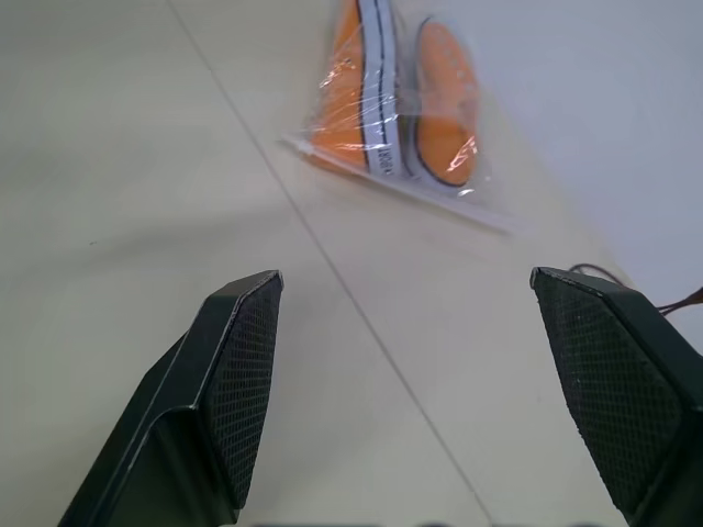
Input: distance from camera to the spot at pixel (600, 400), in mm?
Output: 74 millimetres
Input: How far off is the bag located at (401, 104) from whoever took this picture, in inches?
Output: 14.5 inches
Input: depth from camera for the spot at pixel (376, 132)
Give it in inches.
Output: 13.6 inches
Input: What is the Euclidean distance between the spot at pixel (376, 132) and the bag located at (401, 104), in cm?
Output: 4.5 centimetres
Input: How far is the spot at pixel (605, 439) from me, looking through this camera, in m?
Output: 0.073 metres
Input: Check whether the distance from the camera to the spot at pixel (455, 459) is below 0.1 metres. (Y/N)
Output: N
